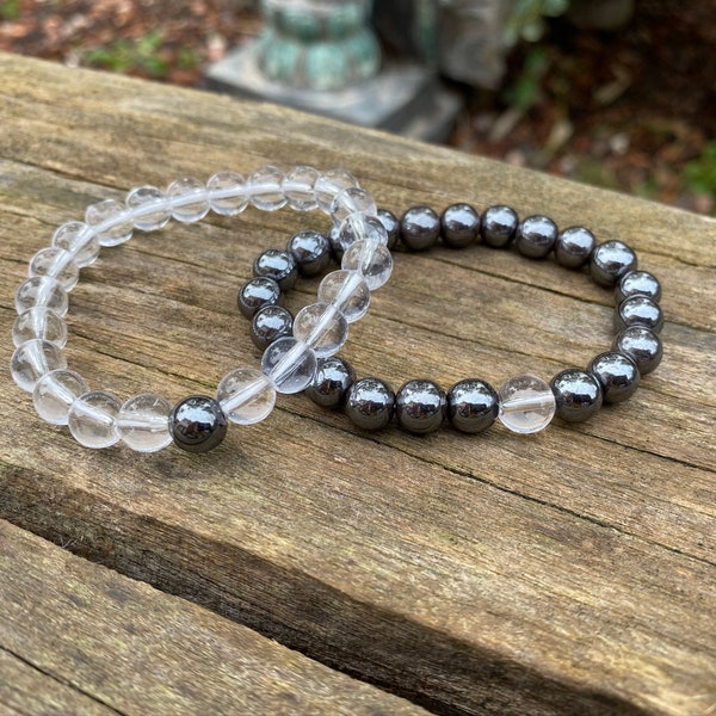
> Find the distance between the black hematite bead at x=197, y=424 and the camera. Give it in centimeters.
17
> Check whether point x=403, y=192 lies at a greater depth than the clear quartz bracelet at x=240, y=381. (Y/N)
Y
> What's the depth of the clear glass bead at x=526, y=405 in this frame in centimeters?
18
